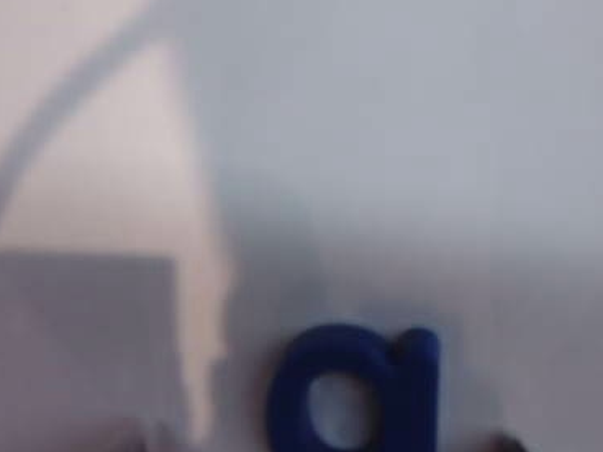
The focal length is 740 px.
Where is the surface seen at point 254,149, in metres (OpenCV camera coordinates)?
(-0.006, -0.010, 0.098)

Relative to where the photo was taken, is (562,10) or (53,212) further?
(53,212)

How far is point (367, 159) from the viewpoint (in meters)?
0.096

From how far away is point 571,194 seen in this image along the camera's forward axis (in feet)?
0.303

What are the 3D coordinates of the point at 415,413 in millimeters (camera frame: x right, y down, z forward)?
(15, 25, 99)

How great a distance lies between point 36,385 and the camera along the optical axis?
11.5cm

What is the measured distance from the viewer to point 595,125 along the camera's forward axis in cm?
8.9

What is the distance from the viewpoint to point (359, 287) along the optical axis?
0.332 ft

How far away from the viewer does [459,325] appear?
100mm

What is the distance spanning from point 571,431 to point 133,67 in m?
0.076

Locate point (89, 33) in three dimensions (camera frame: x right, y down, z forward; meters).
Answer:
(-0.027, -0.025, 0.098)

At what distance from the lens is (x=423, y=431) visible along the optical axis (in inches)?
3.91

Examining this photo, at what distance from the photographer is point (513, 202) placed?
9.4 cm

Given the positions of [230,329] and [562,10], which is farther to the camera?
[230,329]

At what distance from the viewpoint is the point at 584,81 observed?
8.8 cm

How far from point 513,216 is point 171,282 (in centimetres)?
4.7

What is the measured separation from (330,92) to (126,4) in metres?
0.028

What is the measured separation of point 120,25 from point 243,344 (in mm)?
46

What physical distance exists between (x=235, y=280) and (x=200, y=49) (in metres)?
0.031
